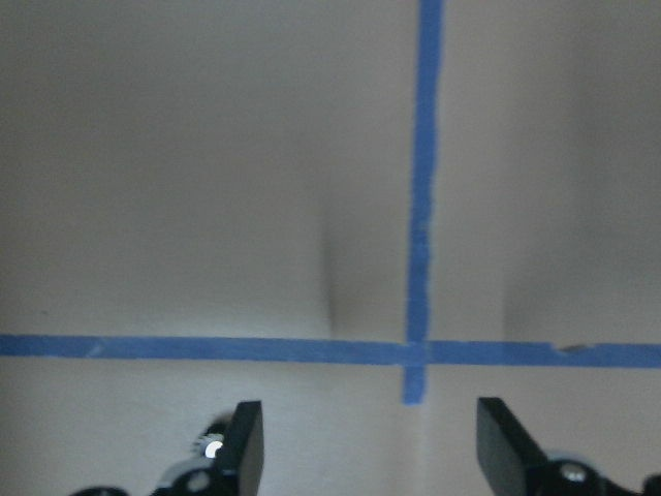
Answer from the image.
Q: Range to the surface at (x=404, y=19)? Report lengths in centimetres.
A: I'd estimate 19.2 centimetres.
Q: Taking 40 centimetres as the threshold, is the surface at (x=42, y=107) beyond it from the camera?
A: No.
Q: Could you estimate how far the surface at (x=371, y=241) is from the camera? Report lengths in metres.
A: 0.198 metres or so.
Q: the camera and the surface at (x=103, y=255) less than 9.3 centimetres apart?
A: No.
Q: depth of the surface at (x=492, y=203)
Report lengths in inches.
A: Roughly 7.6 inches.
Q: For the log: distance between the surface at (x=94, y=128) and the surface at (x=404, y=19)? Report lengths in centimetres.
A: Straight line: 13.9 centimetres.
